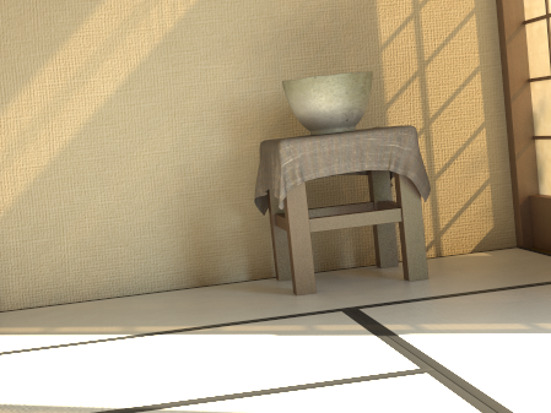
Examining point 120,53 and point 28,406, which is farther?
point 120,53

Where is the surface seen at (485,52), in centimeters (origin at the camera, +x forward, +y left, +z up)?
(486, -92, 68)

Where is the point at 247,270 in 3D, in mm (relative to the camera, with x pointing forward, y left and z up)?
(4752, 124, -279)

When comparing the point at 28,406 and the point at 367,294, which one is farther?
the point at 367,294

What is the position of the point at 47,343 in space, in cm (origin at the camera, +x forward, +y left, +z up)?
(366, 78, -47)

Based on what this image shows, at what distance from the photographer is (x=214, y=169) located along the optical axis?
470 cm

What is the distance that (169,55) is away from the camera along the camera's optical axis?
4.65 metres

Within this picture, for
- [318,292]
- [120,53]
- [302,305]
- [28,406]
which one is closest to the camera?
[28,406]

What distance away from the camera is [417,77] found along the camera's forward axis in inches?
190

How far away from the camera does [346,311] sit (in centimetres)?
368

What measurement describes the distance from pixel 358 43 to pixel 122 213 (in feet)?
4.15

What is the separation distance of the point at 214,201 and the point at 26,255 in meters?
0.84

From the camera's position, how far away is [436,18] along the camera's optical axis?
482 cm

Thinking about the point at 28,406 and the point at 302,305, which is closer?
the point at 28,406

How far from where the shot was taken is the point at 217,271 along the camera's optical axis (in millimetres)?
4731

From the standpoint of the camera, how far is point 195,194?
470 cm

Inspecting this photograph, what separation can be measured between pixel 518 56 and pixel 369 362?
233cm

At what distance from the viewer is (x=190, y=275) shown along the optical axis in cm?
471

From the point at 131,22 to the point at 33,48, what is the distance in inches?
16.8

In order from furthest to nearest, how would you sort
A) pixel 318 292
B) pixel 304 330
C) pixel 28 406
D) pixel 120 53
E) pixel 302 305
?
pixel 120 53
pixel 318 292
pixel 302 305
pixel 304 330
pixel 28 406

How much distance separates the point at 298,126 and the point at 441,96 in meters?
0.65

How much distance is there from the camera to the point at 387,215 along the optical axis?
13.7 feet

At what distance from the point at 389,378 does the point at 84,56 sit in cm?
243
